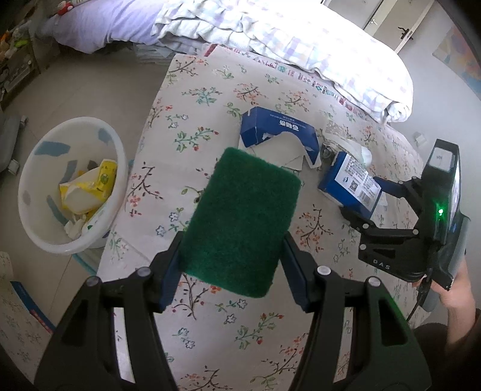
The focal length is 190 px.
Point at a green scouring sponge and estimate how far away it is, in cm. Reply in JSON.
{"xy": [231, 243], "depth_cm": 10.0}
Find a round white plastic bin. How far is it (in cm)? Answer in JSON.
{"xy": [77, 141], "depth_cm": 21.1}
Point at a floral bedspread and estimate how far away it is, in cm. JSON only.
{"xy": [222, 340], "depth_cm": 12.9}
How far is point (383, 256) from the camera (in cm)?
12.5
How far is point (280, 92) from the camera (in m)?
0.287
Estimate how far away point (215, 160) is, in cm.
20.1
